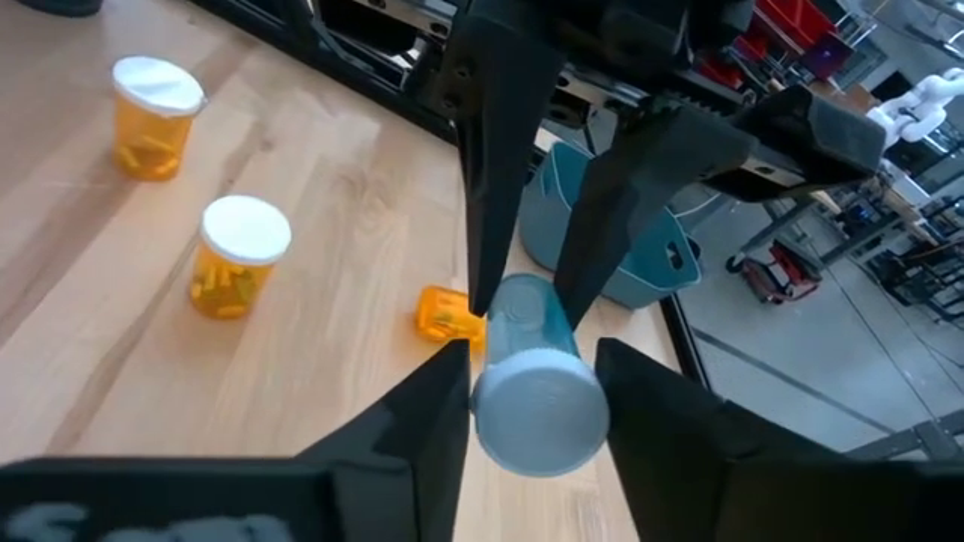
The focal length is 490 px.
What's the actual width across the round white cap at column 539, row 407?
Approximately 25 millimeters.

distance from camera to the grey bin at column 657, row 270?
Approximately 586 millimeters.

